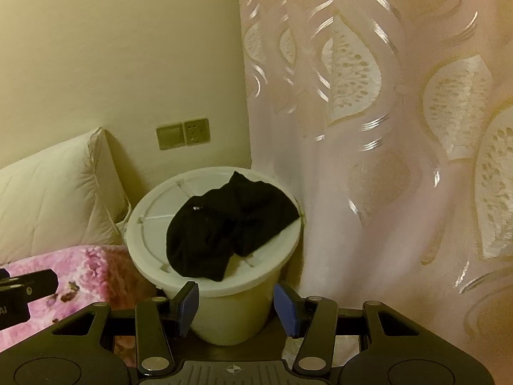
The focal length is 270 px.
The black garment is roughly one hundred eighty-seven millimetres across.
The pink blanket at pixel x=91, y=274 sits six hundred fifty millimetres from the camera.
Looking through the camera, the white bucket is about six hundred eighty-seven millimetres away.
